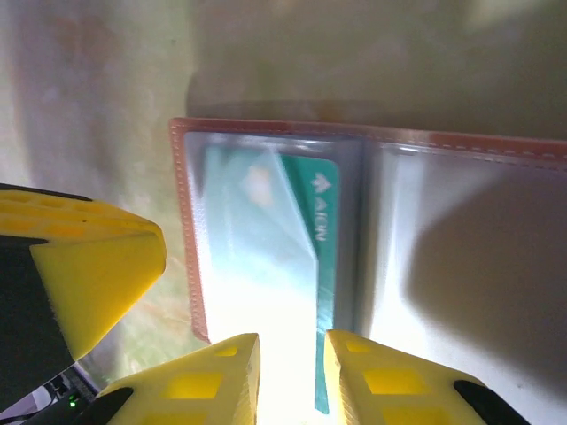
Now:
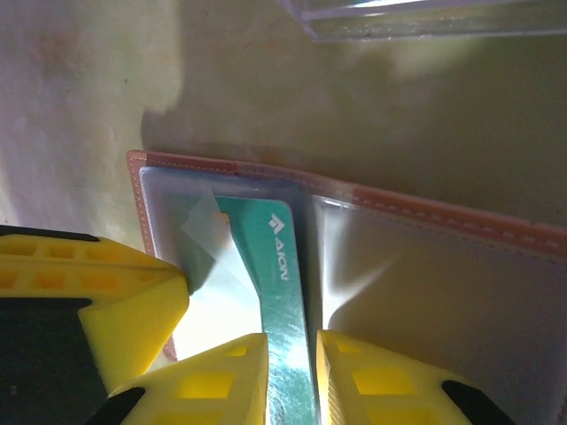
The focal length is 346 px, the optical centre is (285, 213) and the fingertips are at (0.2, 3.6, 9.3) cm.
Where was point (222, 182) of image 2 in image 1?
[272, 144]
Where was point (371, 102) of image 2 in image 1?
[450, 44]
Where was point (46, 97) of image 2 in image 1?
[82, 66]
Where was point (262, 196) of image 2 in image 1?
[314, 155]
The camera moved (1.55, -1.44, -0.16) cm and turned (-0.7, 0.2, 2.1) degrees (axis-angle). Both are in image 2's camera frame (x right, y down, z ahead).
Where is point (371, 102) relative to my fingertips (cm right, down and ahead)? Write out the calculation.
Match in image 1: (450, 44)
Lens distortion: small
With the camera's turn undone = (450, 44) rotated by (0.7, -0.2, -2.1) degrees = (443, 33)
Parallax in x = 443 - 371 = 72 px
Pixels from centre = 443 - 285 = 158 px
Depth = (focal length · move right - pixels from centre · move ahead) / parallax = (346 · 1.55 - 158 · (-0.16)) / 72 = (536.3 - (-25.28)) / 72 = 561.58 / 72 = 7.8 cm
Right of the camera = (x - centre x) · depth / focal length = (371 - 285) · 7.8 / 346 = 1.9 cm
Down from the camera = (y - centre y) · depth / focal length = (102 - 213) · 7.8 / 346 = -2.5 cm
From the fingertips = (right, down, depth) - fingertips = (1.9, -2.5, 7.8) - (0.2, 3.6, 9.3) = (1.7, -6.1, -1.5) cm
Between the fingers? no
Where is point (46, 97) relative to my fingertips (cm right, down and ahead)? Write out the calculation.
Match in image 1: (82, 66)
Lens distortion: small
With the camera's turn undone = (82, 66) rotated by (0.7, -0.2, -2.1) degrees = (74, 68)
Parallax in y = 68 - 97 = -29 px
Pixels from centre = 68 - 213 = -145 px
Depth = (focal length · move down - pixels from centre · move ahead) / parallax = (346 · (-1.44) - (-145) · (-0.16)) / (-29) = (-498.24 - 23.2) / (-29) = -521.44 / (-29) = 18.0 cm
Right of the camera ≈ -12.6 cm
Down from the camera ≈ -6.1 cm
From the fingertips = (right, down, depth) - fingertips = (-12.6, -6.1, 18.0) - (0.2, 3.6, 9.3) = (-12.8, -9.7, 8.7) cm
Between the fingers? no
